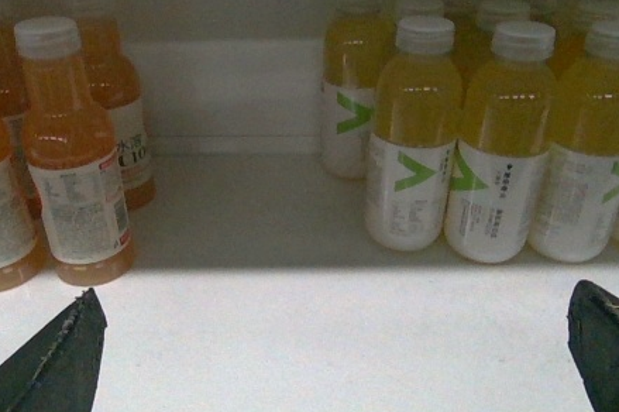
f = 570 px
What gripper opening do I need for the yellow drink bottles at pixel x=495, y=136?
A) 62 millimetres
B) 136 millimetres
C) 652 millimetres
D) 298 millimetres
A
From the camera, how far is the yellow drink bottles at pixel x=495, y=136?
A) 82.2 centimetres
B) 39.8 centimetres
B
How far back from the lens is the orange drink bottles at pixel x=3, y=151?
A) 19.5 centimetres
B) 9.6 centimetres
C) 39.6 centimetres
C
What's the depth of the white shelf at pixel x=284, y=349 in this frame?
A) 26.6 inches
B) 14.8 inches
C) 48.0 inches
B
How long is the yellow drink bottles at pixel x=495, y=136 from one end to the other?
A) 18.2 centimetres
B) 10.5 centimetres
A
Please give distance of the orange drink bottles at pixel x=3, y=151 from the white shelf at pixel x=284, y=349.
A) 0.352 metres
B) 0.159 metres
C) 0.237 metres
C
